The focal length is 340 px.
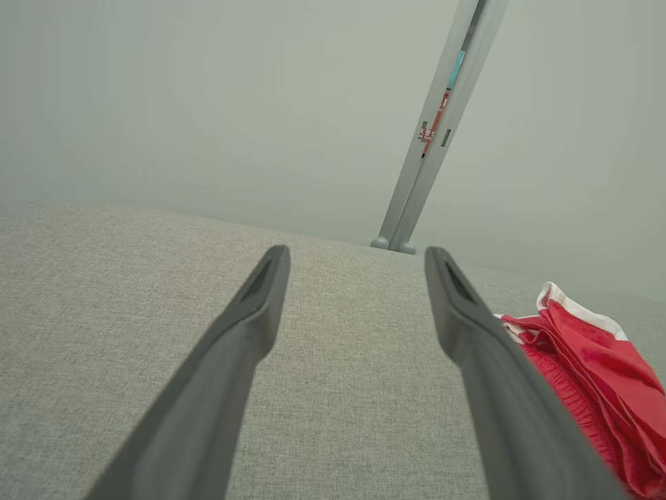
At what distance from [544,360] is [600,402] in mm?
41

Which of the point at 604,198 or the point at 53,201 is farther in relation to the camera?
the point at 604,198

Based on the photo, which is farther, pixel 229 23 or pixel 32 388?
pixel 229 23

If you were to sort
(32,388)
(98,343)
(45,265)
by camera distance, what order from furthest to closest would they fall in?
(45,265) > (98,343) > (32,388)

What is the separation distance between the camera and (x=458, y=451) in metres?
0.219

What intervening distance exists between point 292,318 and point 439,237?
56.4cm

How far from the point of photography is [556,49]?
57.4 centimetres

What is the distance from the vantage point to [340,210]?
0.722m

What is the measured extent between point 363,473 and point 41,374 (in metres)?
0.199

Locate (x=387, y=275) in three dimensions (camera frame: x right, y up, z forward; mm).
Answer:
(62, -28, 383)

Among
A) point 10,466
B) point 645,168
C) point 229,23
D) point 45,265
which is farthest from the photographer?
point 645,168

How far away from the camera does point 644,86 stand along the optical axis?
23.92 inches

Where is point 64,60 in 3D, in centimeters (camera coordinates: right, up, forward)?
(-45.6, 32.2, 55.3)

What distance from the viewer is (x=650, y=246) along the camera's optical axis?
2.640ft

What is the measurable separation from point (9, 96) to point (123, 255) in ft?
1.788

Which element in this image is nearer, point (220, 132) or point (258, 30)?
point (258, 30)

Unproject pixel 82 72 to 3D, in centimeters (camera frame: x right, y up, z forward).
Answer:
(-43.0, 30.5, 56.5)

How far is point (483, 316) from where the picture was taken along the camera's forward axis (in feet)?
0.254

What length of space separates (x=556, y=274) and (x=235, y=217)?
2.590ft

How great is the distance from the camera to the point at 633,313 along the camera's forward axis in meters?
0.470

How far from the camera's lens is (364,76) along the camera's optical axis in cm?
58.7

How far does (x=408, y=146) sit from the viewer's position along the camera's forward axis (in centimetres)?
65.6

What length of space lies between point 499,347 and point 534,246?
847 millimetres
